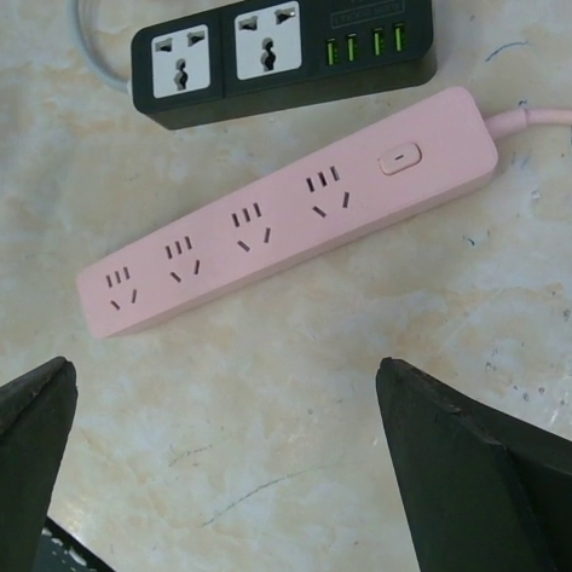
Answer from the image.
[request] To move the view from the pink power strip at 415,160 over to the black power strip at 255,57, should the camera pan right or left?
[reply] Left
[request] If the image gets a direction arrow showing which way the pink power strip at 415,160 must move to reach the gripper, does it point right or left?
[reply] Left
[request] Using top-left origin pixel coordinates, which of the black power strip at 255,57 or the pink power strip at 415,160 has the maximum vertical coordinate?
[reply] The pink power strip
